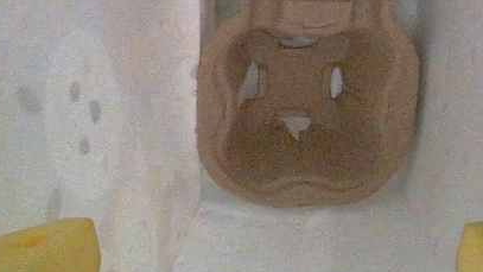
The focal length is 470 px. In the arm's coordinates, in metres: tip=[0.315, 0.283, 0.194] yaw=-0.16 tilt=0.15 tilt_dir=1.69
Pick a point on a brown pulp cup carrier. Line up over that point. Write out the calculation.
Brown pulp cup carrier: at (315, 18)
Going straight down, the gripper lands at: (290, 34)
Error right in the image ≈ 0.012 m
Error up in the image ≈ 0.018 m
Image right, in the arm's axes = (cos(yaw), sin(yaw)) = (cos(-0.16), sin(-0.16)) = (0.987, -0.159)
Image up, in the arm's axes = (-sin(yaw), cos(yaw)) = (0.159, 0.987)
Move = error right * image right + error up * image up = 0.012 * (0.987, -0.159) + 0.018 * (0.159, 0.987) = (0.015, 0.016) m
Goal = tip + move = (0.315, 0.283) + (0.015, 0.016) = (0.330, 0.299) m
Length of the move = sqrt(0.015^2 + 0.016^2) = 0.022 m
Lined up before the move (within 0.02 m)? 0.022 >= 0.02, so no
